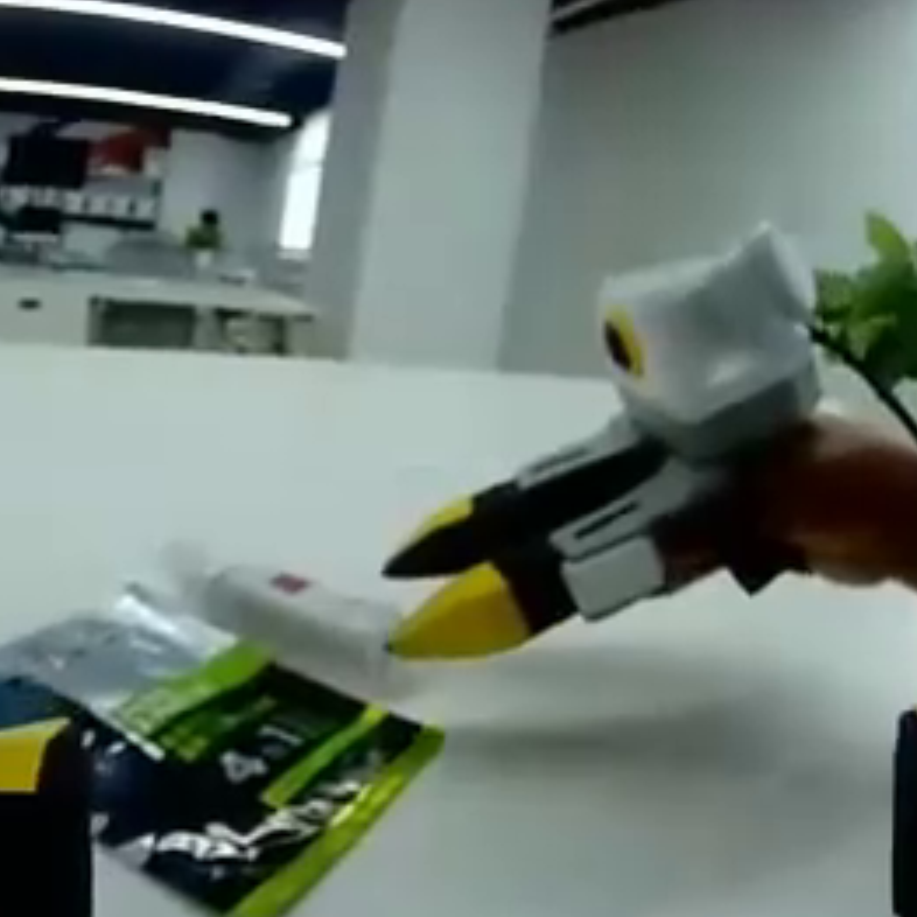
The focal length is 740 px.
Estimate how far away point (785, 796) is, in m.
0.22
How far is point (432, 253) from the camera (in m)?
3.06
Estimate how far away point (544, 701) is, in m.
0.28
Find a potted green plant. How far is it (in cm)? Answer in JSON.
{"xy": [908, 313], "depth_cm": 98.4}
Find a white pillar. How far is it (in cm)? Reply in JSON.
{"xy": [432, 120], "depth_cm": 293.4}
